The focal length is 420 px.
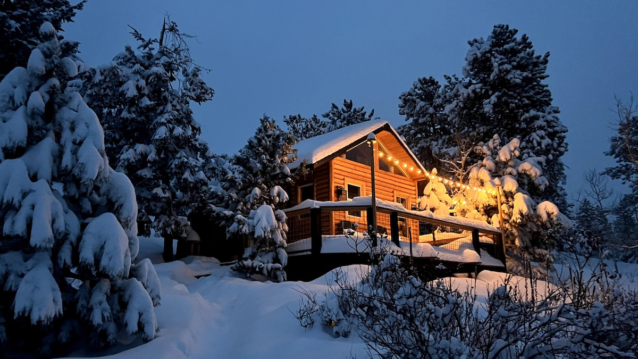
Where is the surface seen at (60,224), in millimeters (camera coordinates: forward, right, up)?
(5605, -3428, -599)

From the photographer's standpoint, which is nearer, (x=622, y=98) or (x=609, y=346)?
(x=609, y=346)

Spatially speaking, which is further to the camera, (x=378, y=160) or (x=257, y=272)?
(x=378, y=160)

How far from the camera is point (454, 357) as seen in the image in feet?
11.9

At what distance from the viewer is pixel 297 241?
571 inches

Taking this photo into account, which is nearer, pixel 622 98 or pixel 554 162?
pixel 622 98

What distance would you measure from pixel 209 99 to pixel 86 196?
12006 mm

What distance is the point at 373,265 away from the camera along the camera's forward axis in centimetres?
746

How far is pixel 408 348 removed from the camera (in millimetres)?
3873

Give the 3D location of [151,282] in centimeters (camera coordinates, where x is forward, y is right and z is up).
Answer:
(662, -262, -161)

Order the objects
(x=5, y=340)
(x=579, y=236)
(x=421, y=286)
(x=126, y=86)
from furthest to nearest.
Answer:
(x=126, y=86) → (x=579, y=236) → (x=5, y=340) → (x=421, y=286)

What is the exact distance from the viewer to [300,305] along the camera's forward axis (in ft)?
24.8

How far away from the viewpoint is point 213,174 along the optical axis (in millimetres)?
17094

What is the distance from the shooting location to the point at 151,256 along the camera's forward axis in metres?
16.7

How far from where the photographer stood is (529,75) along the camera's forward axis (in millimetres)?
24500

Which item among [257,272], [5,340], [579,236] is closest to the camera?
[5,340]

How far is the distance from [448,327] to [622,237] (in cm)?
4636

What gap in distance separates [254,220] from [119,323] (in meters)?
6.43

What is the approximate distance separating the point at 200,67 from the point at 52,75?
36.5 feet

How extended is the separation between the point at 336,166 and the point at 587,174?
74.9 ft

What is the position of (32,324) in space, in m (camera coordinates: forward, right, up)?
(4.95, -3.35, -1.69)

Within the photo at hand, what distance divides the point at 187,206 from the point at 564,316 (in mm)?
14796

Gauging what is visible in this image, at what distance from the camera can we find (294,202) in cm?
1823
